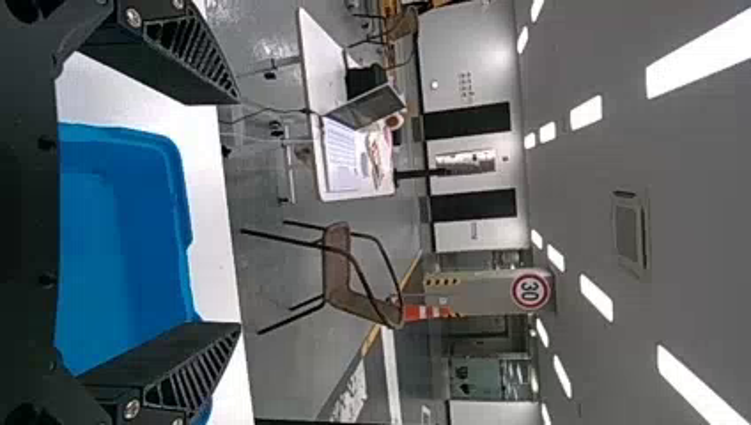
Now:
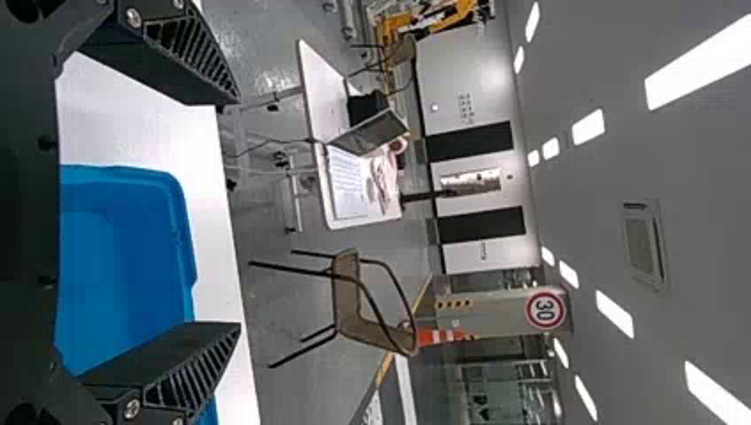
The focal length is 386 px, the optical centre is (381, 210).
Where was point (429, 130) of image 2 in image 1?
[427, 107]
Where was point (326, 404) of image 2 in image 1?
[312, 371]
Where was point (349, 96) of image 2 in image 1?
[348, 68]
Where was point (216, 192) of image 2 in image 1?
[212, 158]
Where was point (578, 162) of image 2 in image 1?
[574, 147]
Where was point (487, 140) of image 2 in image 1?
[485, 121]
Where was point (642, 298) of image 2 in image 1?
[624, 284]
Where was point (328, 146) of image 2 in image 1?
[324, 118]
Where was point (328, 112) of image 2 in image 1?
[326, 84]
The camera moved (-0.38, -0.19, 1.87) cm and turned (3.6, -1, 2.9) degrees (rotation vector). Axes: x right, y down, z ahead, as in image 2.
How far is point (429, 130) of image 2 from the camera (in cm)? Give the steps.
In image 1: (427, 107)
Lens distortion: small
Corrected for the turn = (427, 107) rotated by (-3.6, 1, -2.9) degrees = (429, 130)
Parallax in x = 429 - 429 = 0 px, too small to triangulate
Estimated depth ≈ 865.3 cm
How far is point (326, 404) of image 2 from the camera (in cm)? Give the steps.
In image 1: (312, 371)
Lens distortion: small
Corrected for the turn = (312, 371) rotated by (-3.6, 1, -2.9) degrees = (326, 403)
Parallax in y = 403 - 404 = -1 px, too small to triangulate
Estimated depth ≈ 255.7 cm
